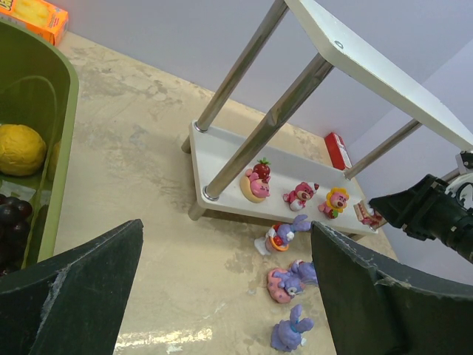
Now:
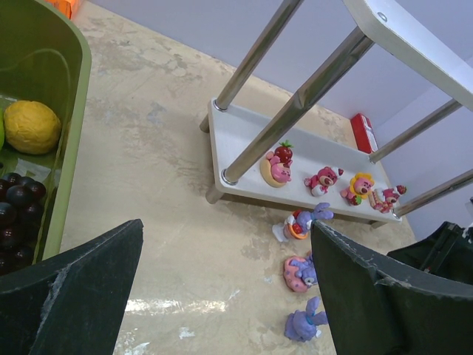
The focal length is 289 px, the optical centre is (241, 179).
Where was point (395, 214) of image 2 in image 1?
[371, 227]
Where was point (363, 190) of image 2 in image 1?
[339, 204]
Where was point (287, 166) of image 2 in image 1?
[265, 182]
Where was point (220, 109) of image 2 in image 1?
[201, 131]
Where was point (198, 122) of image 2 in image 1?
[179, 143]
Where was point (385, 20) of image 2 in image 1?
[341, 47]
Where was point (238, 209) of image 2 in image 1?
[220, 225]
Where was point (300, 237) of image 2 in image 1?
[281, 249]
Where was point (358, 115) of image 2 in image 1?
[331, 133]
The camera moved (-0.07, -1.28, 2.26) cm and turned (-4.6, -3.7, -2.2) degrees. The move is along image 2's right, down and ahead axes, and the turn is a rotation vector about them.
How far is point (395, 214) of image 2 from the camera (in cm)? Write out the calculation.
Same point in image 1: (371, 227)
Lens distortion: small
With the camera's turn undone = (371, 227) rotated by (4.6, 3.7, 2.2) degrees = (391, 210)
Parallax in x = 391 - 395 = -4 px, too small to triangulate
Estimated depth ≈ 67.5 cm
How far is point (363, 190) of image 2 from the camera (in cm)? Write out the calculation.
Same point in image 1: (339, 204)
Lens distortion: small
With the camera's turn undone = (339, 204) rotated by (4.6, 3.7, 2.2) degrees = (359, 185)
Parallax in y = 185 - 190 = -5 px, too small to triangulate
Estimated depth ≈ 57.4 cm
